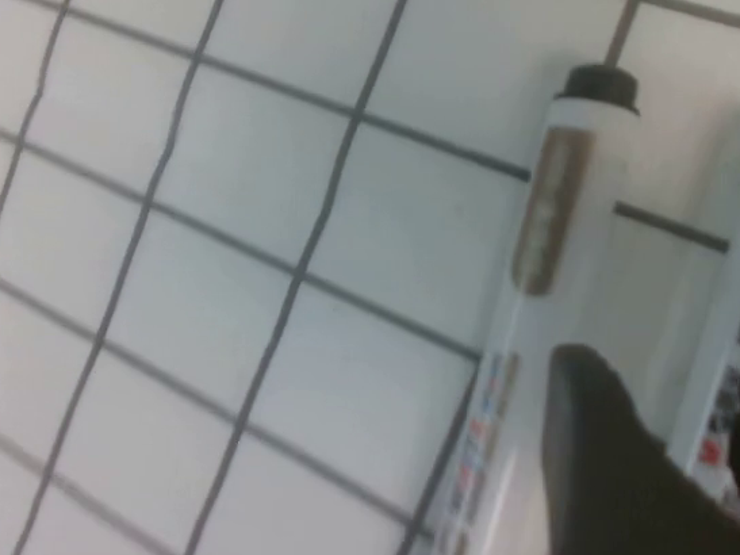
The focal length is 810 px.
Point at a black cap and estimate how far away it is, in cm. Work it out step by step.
Location: (602, 83)
Opposite edges: (567, 78), (636, 92)
Size in pixels = √((636 − 567)² + (92 − 78)²) = 70 px
True size ≈ 1.3 cm
Depth = focal length × true size / size in pixels = 810 × 1.3 / 70 = 15.0 cm
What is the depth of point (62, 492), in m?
0.219
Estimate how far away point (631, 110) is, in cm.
15.2
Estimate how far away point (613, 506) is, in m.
0.065
